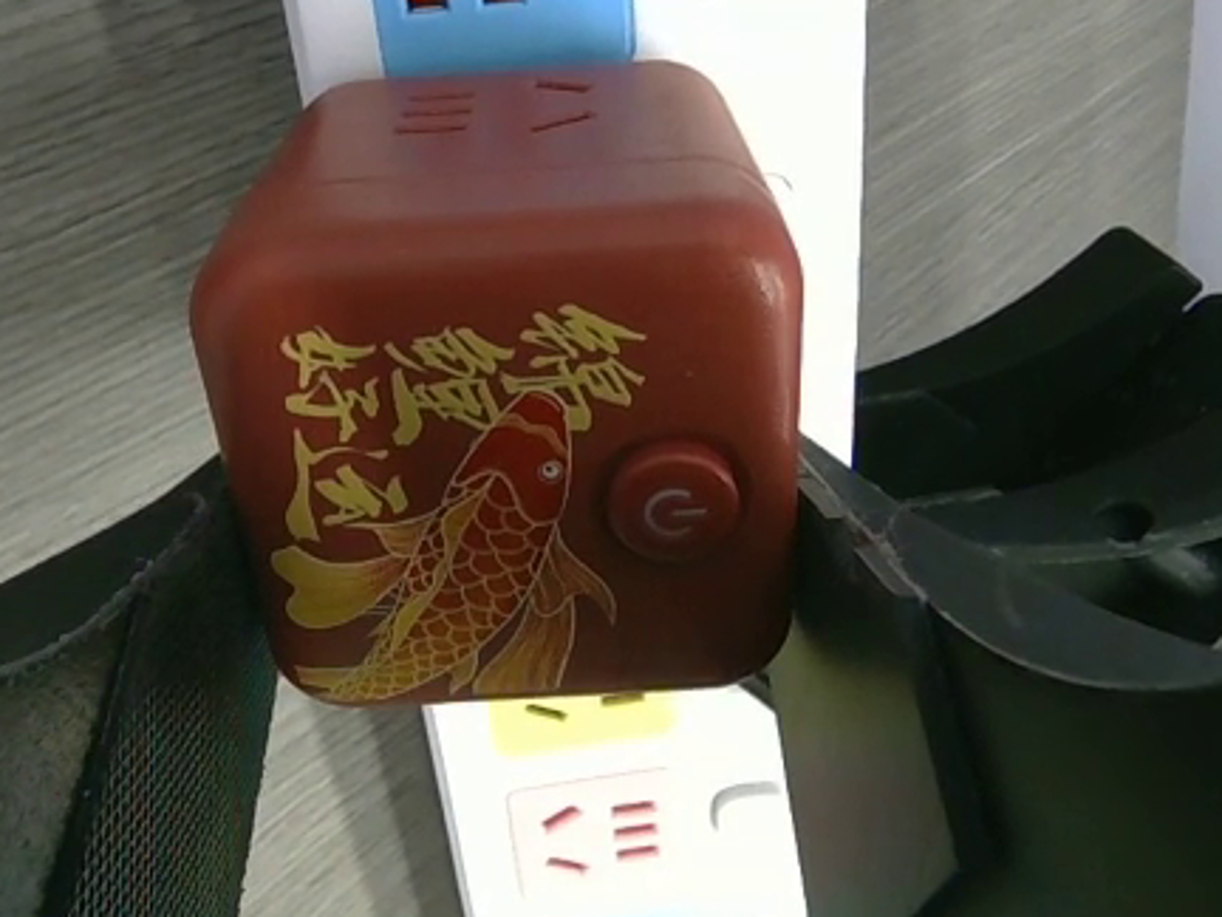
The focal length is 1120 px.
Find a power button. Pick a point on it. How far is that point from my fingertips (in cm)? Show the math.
Where the fingertips would meet: pixel (534, 445), depth: about 14.9 cm
Power button: pixel (674, 493), depth: about 10.4 cm
Ahead = object depth - fingertip depth = 10.4 - 14.9 = -4.5 cm
Right of the fingertips: about 1.4 cm
Down from the fingertips: about -0.1 cm
Straight-line distance = sqrt(ahead^2 + right^2 + down^2) = sqrt((-4.5)^2 + 1.4^2 + (-0.1)^2) = 4.7 cm
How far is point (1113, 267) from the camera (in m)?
0.22
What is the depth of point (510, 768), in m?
0.20
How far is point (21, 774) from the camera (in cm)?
6.7
